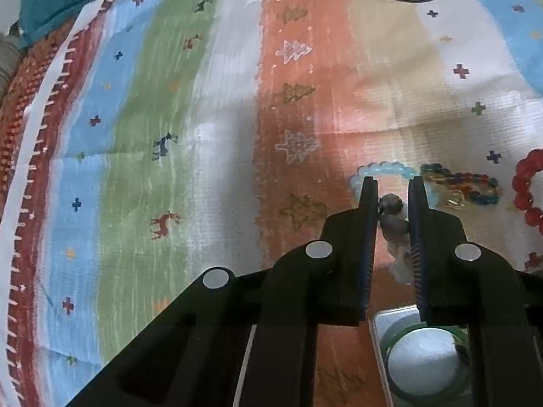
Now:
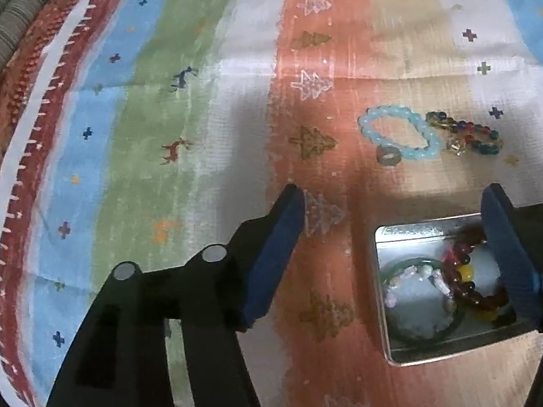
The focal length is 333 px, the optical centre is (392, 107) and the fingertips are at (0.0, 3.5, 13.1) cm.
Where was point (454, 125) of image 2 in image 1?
[451, 178]
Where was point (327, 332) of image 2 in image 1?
[337, 401]
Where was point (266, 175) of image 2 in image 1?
[258, 252]
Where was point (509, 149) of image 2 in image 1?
[510, 197]
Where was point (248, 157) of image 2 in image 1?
[239, 232]
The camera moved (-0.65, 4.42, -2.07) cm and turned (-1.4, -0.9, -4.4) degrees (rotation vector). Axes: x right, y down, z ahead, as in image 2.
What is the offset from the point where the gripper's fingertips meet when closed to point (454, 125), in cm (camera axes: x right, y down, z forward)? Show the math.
Same point in image 1: (451, 178)
Lens distortion: small
With the camera's turn undone = (451, 178) rotated by (1.4, 0.9, 4.4) degrees = (451, 174)
Shift in y = 174 - 125 = 49 px
Pixels from centre = 174 - 107 = 67 px
Depth = (focal length · move down - pixels from centre · move ahead) / shift = (333 · 4.42 - 67 · (-2.07)) / 49 = (1471.86 - (-138.69)) / 49 = 1610.55 / 49 = 32.9 cm
Right of the camera ≈ 6.3 cm
Down from the camera ≈ 1.8 cm
From the fingertips = (right, down, depth) - fingertips = (6.3, 1.8, 32.9) - (0.0, 3.5, 13.1) = (6.3, -1.7, 19.8) cm
Between the fingers? no
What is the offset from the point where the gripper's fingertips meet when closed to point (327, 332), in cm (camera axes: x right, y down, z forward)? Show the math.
Same point in image 1: (337, 401)
Lens distortion: too large to triangulate
Depth by eye ≈ 19.5 cm
Right of the camera ≈ -4.6 cm
Down from the camera ≈ 16.0 cm
From the fingertips = (right, down, depth) - fingertips = (-4.6, 16.0, 19.5) - (0.0, 3.5, 13.1) = (-4.6, 12.5, 6.4) cm
Between the fingers? no
